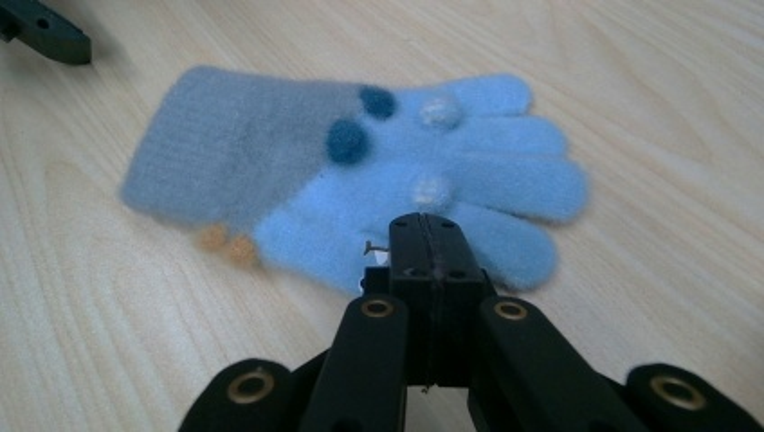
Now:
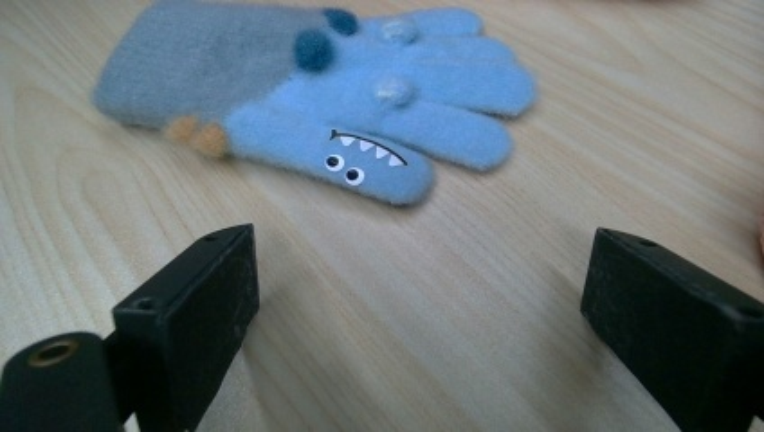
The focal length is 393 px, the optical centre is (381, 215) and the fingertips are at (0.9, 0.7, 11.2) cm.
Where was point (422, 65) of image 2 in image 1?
[465, 160]
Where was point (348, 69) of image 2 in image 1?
[384, 161]
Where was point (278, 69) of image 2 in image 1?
[309, 162]
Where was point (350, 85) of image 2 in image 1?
[386, 181]
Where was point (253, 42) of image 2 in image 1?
[283, 130]
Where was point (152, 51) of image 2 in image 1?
[179, 144]
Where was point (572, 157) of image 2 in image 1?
[622, 273]
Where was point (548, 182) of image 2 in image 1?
[593, 303]
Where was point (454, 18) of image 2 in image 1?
[502, 91]
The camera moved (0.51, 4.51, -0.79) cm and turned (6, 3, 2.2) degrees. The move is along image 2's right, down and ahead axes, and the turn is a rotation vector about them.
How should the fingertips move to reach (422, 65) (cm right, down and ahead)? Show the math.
Match in image 1: (465, 160)
Lens distortion: small
With the camera's turn undone = (465, 160) rotated by (-6, -3, -2.2) degrees = (442, 199)
Parallax in y = 199 - 65 = 134 px
Pixels from centre = 199 - 215 = -16 px
Depth = (focal length × move down - pixels from centre × move ahead) / parallax = (393 × 4.51 - (-16) × (-0.79)) / 134 = (1772.43 - 12.64) / 134 = 1759.79 / 134 = 13.1 cm
Right of the camera = (x - centre x) × depth / focal length = (422 - 381) × 13.1 / 393 = 1.4 cm
Down from the camera = (y - centre y) × depth / focal length = (65 - 215) × 13.1 / 393 = -5.0 cm
Offset = (right, down, depth) - fingertips = (1.4, -5.0, 13.1) - (0.9, 0.7, 11.2) = (0.5, -5.7, 1.9) cm
Between the fingers? no
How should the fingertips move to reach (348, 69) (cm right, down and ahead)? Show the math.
Match in image 1: (384, 161)
Lens distortion: small
With the camera's turn undone = (384, 161) rotated by (-6, -3, -2.2) degrees = (362, 203)
Parallax in y = 203 - 69 = 134 px
Pixels from centre = 203 - 215 = -12 px
Depth = (focal length × move down - pixels from centre × move ahead) / parallax = (393 × 4.51 - (-12) × (-0.79)) / 134 = (1772.43 - 9.48) / 134 = 1762.95 / 134 = 13.2 cm
Right of the camera = (x - centre x) × depth / focal length = (348 - 381) × 13.2 / 393 = -1.1 cm
Down from the camera = (y - centre y) × depth / focal length = (69 - 215) × 13.2 / 393 = -4.9 cm
Offset = (right, down, depth) - fingertips = (-1.1, -4.9, 13.2) - (0.9, 0.7, 11.2) = (-2.0, -5.6, 2.0) cm
Between the fingers? no
